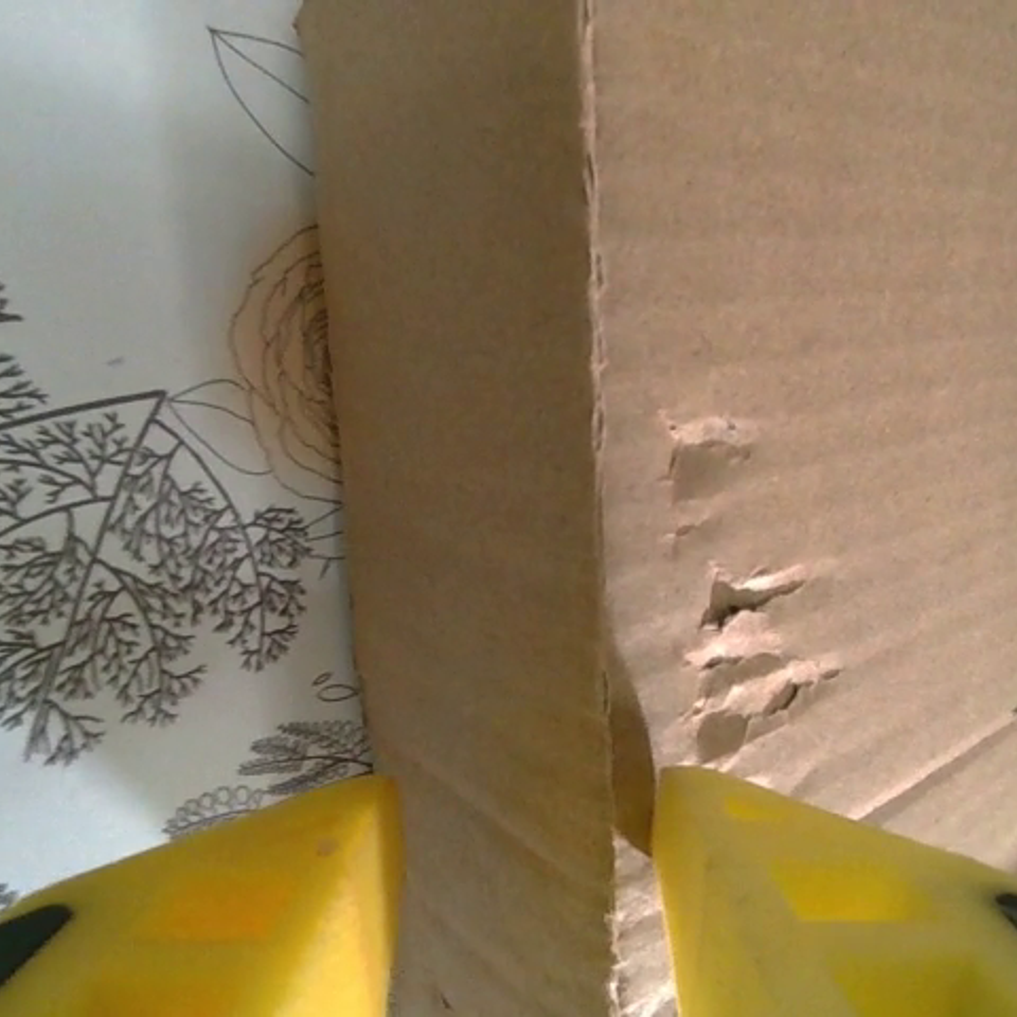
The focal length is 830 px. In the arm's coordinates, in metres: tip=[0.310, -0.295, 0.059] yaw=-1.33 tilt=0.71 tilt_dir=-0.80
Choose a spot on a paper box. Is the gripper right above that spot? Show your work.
Paper box: pixel (755, 318)
Spot straight below the gripper: (530, 811)
Gap right in the image ≈ 0.038 m
Gap up in the image ≈ 0.057 m
Image right, in the arm's axes = (cos(yaw), sin(yaw)) = (cos(-1.33), sin(-1.33)) = (0.238, -0.971)
Image up, in the arm's axes = (-sin(yaw), cos(yaw)) = (0.971, 0.238)
Move = gap right × image right + gap up × image up = 0.038 × (0.238, -0.971) + 0.057 × (0.971, 0.238) = (0.064, -0.023) m
Target = tip + move = (0.310, -0.295) + (0.064, -0.023) = (0.374, -0.318) m
Length of the move = √(0.064² + (-0.023)²) = 0.068 m
Lined up (within 0.02 m)? 0.068 ≥ 0.02, so no
